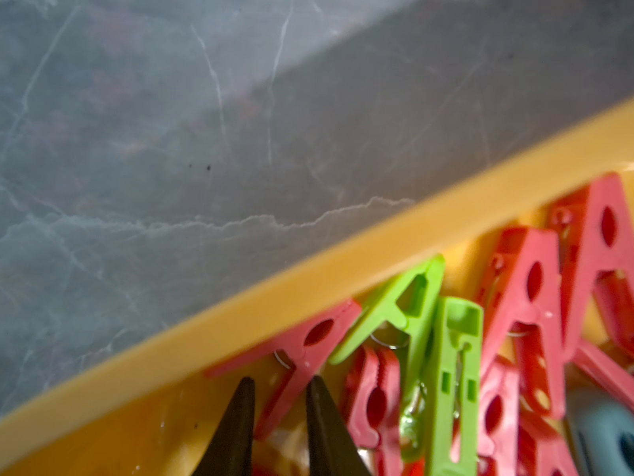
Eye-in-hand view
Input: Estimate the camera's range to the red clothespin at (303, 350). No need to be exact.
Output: Looks like 8 centimetres.
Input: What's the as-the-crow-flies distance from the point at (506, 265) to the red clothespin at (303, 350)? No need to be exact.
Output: About 7 centimetres apart.
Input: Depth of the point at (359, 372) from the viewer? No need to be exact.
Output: Depth: 9 centimetres.
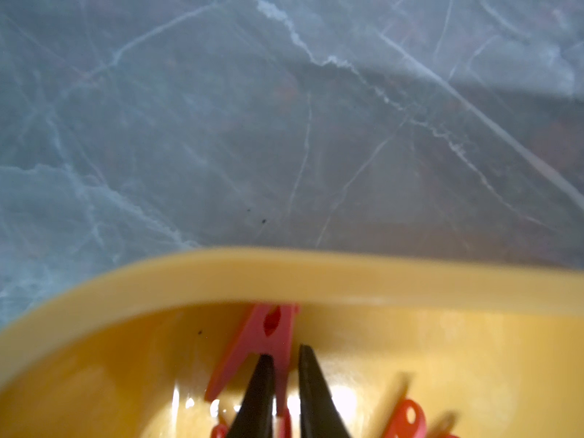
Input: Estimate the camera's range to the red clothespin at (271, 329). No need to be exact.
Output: Looks like 9 centimetres.
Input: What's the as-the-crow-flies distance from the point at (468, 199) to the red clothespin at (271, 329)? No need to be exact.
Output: About 10 centimetres apart.
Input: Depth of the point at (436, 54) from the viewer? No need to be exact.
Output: Depth: 10 centimetres.
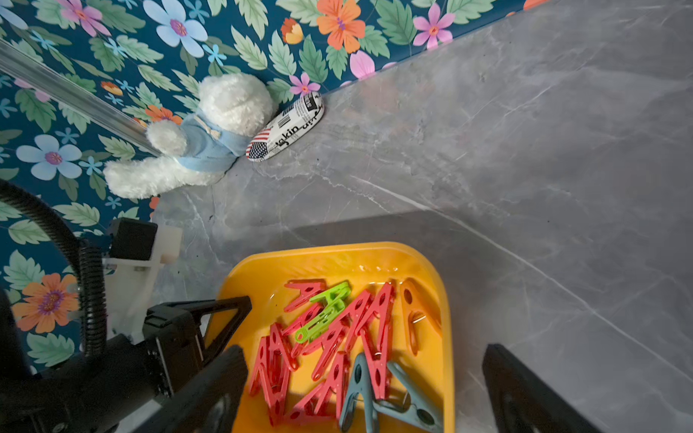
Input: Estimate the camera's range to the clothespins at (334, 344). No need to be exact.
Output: Looks like 24 centimetres.
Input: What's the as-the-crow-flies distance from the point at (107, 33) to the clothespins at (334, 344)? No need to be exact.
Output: About 59 centimetres apart.
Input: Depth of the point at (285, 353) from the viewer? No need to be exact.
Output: Depth: 26 centimetres.
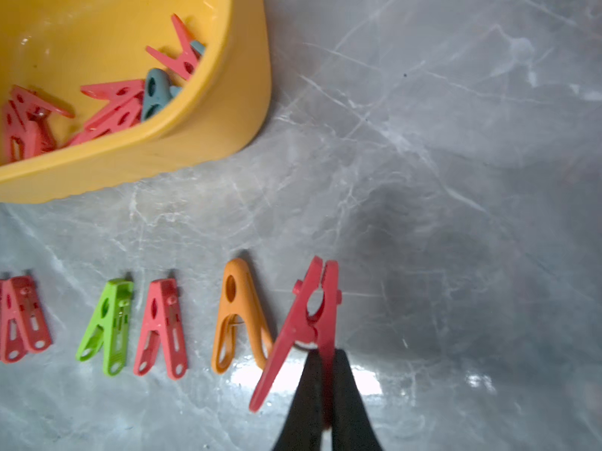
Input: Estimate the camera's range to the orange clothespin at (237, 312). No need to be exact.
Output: Looks like 14 centimetres.
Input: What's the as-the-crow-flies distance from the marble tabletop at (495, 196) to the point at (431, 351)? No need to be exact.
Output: About 8 centimetres apart.
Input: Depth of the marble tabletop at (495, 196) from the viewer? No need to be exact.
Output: Depth: 12 centimetres.
